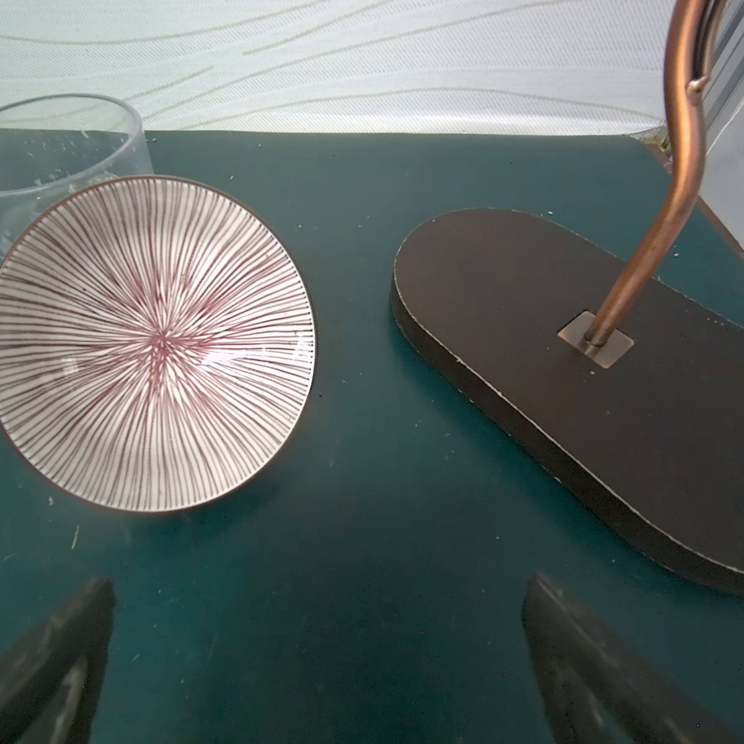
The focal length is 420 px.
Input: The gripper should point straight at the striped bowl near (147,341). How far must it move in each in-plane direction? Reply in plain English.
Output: The in-plane displacement between the gripper axis and the striped bowl amounts to 0.067 metres to the left and 0.021 metres up.
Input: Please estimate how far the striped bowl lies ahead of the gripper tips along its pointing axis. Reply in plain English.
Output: The fingertips would come level with the striped bowl after a forward move of 0.088 metres.
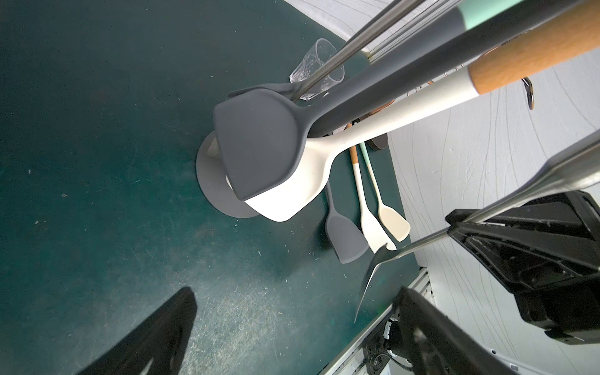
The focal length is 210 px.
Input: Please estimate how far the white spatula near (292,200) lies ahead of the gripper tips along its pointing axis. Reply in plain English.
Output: The fingertips would come level with the white spatula near (292,200) after a forward move of 0.121 metres.
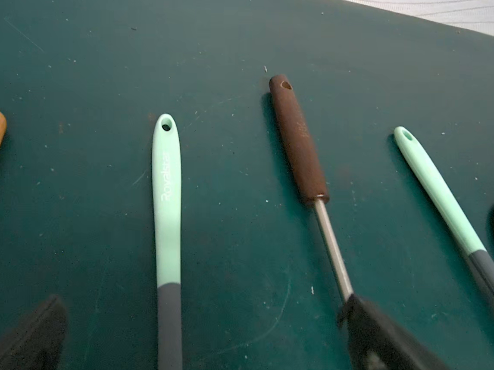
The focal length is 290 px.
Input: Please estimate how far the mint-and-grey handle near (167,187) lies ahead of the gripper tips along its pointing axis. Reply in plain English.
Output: The fingertips would come level with the mint-and-grey handle near (167,187) after a forward move of 0.087 metres.
